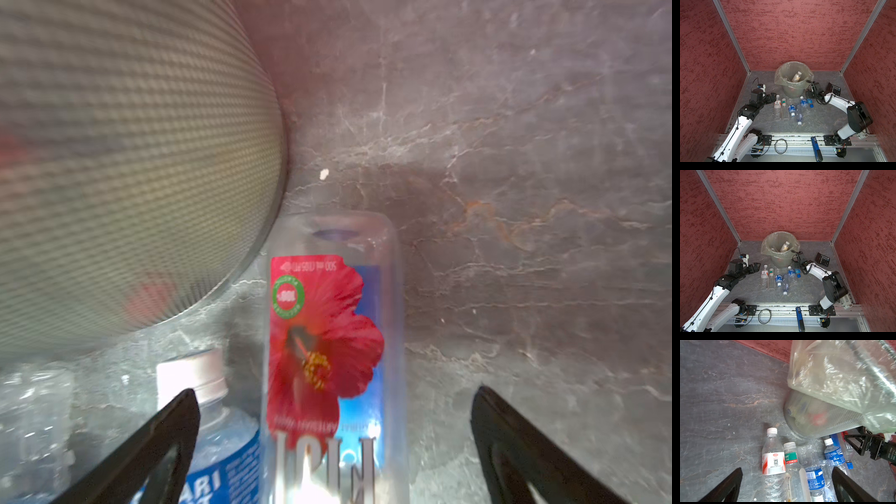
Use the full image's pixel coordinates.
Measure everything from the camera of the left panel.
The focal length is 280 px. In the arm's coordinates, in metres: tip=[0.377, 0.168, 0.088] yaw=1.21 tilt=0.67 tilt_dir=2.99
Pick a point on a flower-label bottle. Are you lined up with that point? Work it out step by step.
Flower-label bottle: pixel (325, 340)
Where the gripper would land if lowered straight down: (337, 400)
Gap right in the image ~ -0.004 m
Gap up in the image ~ 0.020 m
Image right, in the arm's axes = (cos(yaw), sin(yaw)) = (cos(1.21), sin(1.21)) = (0.353, 0.936)
Image up, in the arm's axes = (-sin(yaw), cos(yaw)) = (-0.936, 0.353)
Move = gap right * image right + gap up * image up = -0.004 * (0.353, 0.936) + 0.020 * (-0.936, 0.353) = (-0.020, 0.003) m
New position = tip + move = (0.377, 0.168) + (-0.020, 0.003) = (0.357, 0.171) m
Length of the move = sqrt((-0.020)**2 + 0.003**2) = 0.02022 m
Lined up (within 0.02 m)? 0.02022 >= 0.02, so no
